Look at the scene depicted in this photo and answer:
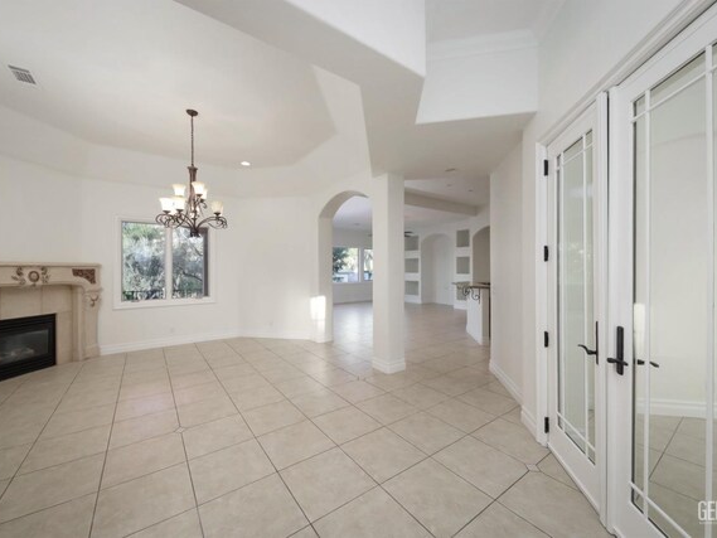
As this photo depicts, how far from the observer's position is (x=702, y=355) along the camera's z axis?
1.24 m

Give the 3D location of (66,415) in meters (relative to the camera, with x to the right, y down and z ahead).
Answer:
(-2.93, 1.46, 2.60)

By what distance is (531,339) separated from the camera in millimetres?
2479

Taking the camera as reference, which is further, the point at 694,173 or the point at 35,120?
the point at 35,120

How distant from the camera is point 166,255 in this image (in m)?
5.11

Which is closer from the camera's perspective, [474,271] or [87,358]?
[87,358]

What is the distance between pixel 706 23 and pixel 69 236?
6.61 metres

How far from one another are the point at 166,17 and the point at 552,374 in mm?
3922

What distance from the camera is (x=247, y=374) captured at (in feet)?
12.3

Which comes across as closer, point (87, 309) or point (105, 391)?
point (105, 391)

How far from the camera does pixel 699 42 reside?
46.0 inches

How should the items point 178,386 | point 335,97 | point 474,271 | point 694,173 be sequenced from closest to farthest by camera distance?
point 694,173, point 335,97, point 178,386, point 474,271

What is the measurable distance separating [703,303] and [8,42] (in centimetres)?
483

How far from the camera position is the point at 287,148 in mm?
4192

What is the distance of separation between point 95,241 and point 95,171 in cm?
112

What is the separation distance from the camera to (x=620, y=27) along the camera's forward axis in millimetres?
1459

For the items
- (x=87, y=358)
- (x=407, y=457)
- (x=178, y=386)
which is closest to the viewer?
(x=407, y=457)

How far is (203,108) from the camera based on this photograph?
122 inches

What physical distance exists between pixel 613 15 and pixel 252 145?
3.92m

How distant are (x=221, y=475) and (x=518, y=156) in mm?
3810

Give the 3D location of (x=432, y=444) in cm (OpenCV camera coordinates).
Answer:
(60, 144, 231)

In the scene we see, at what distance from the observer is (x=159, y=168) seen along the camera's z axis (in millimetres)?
4516

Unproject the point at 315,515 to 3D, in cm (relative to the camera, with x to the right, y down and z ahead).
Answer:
(-26, 145, 162)
